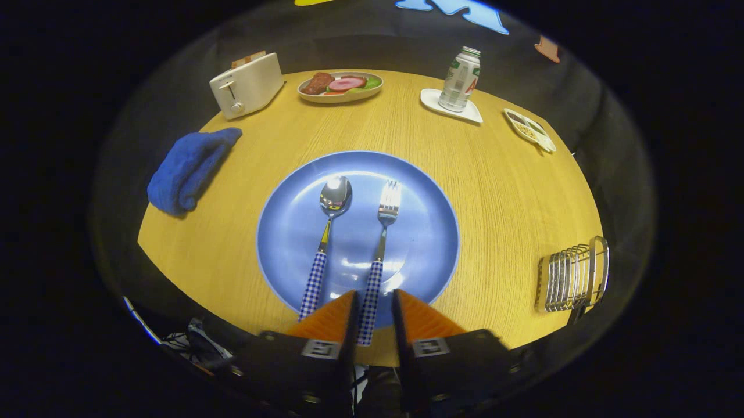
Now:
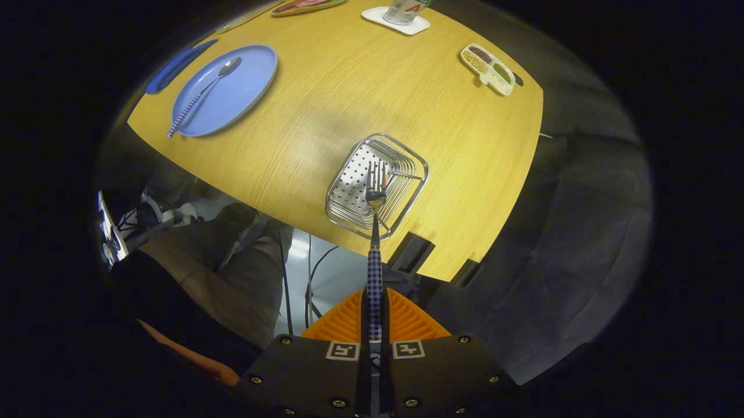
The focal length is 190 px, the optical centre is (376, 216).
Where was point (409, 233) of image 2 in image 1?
hidden
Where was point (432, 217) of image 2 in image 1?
hidden
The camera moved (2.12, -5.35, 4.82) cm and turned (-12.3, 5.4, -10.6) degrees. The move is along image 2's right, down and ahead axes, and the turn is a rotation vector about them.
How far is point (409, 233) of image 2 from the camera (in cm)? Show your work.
In image 1: hidden, so can't triangulate
Depth ≈ 31.8 cm
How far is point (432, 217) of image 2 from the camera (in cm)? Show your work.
In image 1: hidden, so can't triangulate
Depth ≈ 32.1 cm
